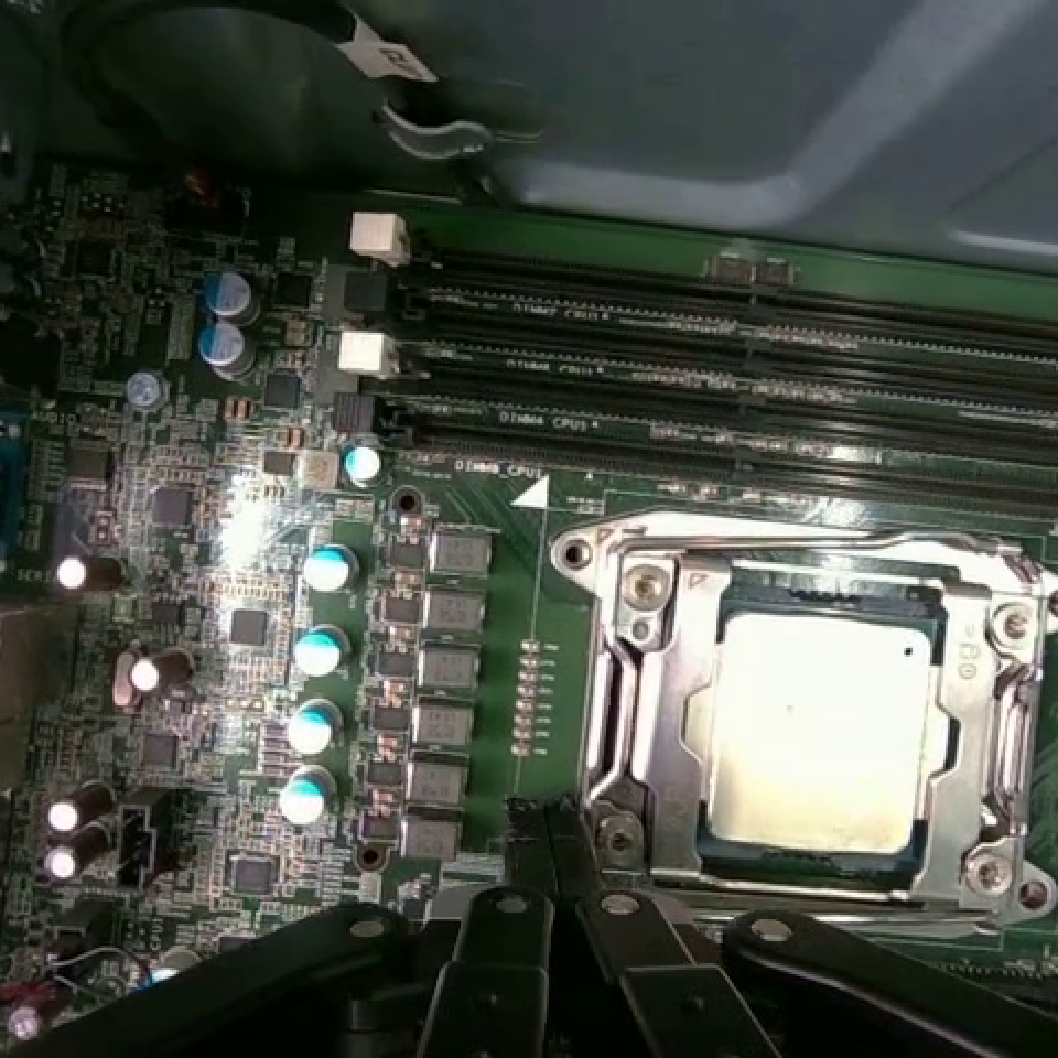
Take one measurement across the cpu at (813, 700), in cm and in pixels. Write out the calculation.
True size ≈ 4.3 cm
Edges: (793, 849), (825, 616)
Size in the image = √((825 - 793)² + (849 - 616)²) = 235 px
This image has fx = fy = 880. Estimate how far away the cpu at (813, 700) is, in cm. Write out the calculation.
Distance from the camera = focal length · true size / size in the image = 880 · 4.3 / 235 = 16.1 cm
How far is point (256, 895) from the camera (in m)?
0.164
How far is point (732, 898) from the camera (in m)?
0.160
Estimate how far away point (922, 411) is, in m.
0.166
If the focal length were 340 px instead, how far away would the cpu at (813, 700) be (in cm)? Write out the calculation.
Distance from the camera = focal length · true size / size in the image = 340 · 4.3 / 235 = 6.2 cm
